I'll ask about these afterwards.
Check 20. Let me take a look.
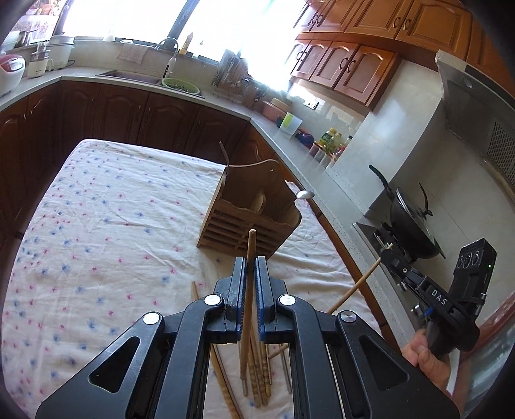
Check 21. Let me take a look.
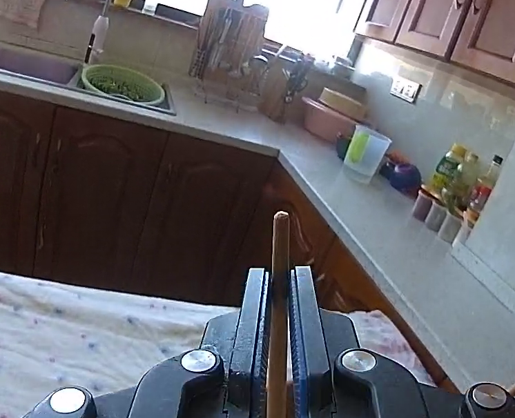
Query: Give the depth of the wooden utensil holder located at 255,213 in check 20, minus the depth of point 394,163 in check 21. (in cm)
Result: -119.1 centimetres
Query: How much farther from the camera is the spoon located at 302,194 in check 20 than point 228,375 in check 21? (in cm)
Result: 27.7 centimetres
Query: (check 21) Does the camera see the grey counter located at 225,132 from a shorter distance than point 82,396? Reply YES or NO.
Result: NO
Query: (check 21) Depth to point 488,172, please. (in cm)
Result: ~118.0 centimetres
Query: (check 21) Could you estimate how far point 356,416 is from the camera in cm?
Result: ~7.2 centimetres
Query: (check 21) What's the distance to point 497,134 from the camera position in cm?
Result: ~119.2 centimetres
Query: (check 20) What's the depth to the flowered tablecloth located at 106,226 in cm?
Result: ~28.5 centimetres
